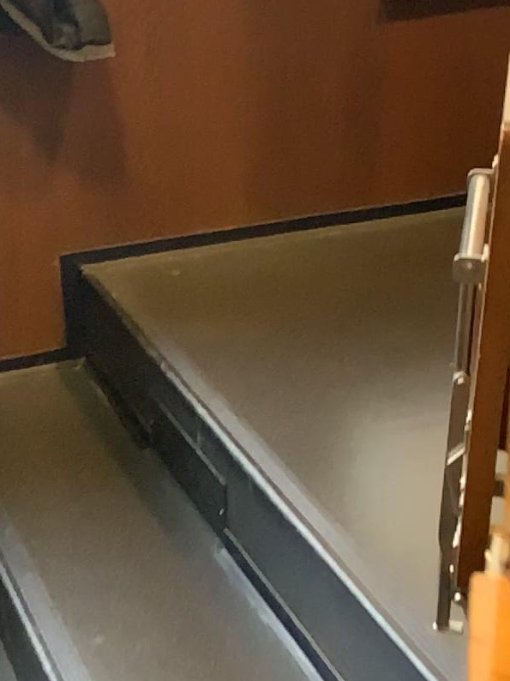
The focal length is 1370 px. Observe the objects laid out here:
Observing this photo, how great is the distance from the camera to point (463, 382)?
1.14m

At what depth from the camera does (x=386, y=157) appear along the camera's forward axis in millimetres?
2678

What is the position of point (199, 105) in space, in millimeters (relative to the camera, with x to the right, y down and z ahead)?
(-99, -420, 2445)

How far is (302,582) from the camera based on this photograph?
172 centimetres

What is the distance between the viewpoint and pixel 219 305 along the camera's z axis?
2.36 m

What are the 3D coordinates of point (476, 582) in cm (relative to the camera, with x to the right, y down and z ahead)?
(10, 11, 62)

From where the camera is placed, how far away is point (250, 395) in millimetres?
2060

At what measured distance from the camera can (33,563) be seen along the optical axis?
1.98 meters

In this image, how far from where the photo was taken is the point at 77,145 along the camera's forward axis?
2.38 metres

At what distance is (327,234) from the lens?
2.66 metres

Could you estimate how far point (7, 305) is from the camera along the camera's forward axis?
97.3 inches
